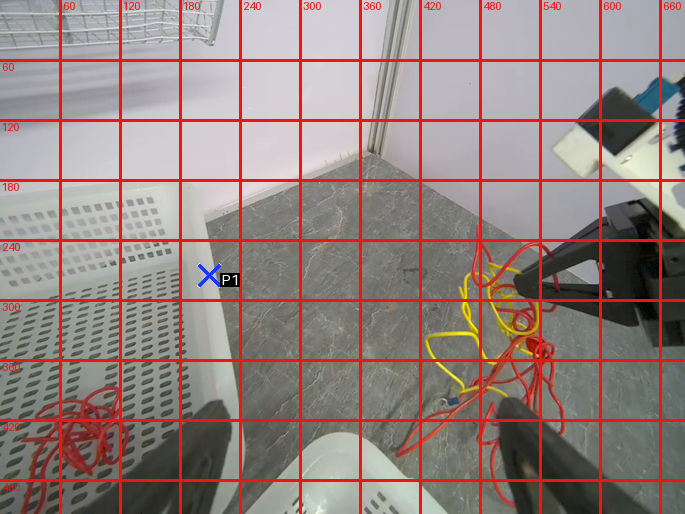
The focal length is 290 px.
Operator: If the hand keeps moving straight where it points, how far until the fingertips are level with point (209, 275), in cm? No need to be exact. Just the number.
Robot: 18
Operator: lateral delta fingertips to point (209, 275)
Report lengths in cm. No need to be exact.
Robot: 14 to the left
